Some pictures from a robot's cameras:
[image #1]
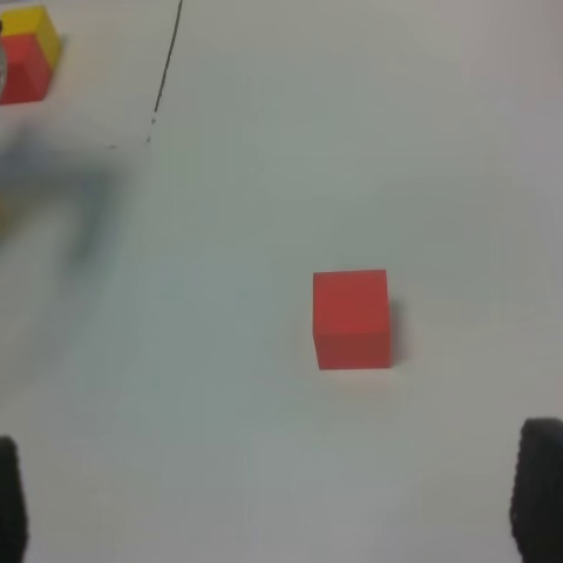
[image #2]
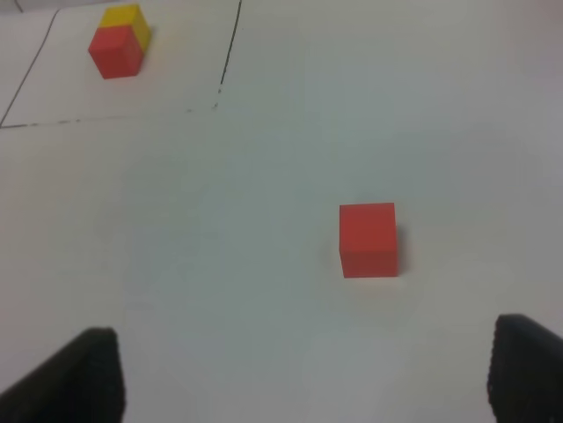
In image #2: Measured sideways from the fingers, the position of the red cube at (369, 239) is six centimetres right.
